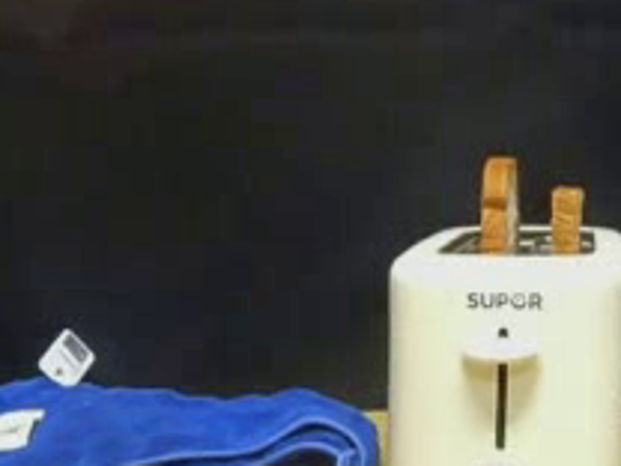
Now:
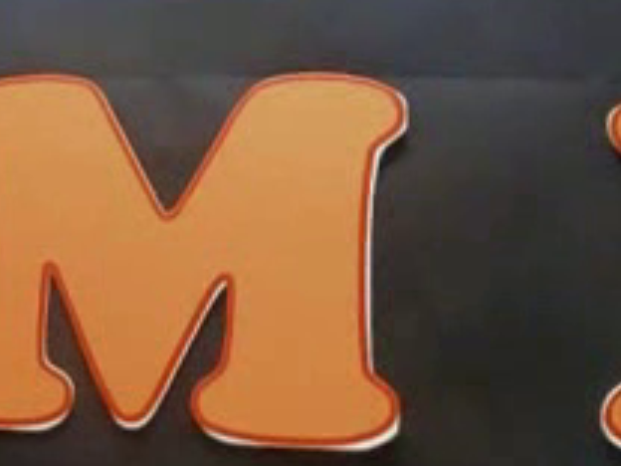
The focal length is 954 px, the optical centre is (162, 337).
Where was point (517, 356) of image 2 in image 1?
out of view
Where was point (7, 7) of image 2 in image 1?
out of view
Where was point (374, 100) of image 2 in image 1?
out of view
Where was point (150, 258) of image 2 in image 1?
out of view
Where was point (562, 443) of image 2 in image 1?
out of view
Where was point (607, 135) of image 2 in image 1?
out of view
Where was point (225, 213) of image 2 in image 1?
out of view
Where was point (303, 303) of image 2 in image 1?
out of view
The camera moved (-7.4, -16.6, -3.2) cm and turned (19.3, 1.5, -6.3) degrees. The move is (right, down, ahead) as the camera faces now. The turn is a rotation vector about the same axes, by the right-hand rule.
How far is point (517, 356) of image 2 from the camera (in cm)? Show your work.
In image 1: out of view, so can't triangulate
Estimated depth: about 65.2 cm
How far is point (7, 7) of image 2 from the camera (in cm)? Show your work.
In image 1: out of view, so can't triangulate
Estimated depth: about 81.3 cm
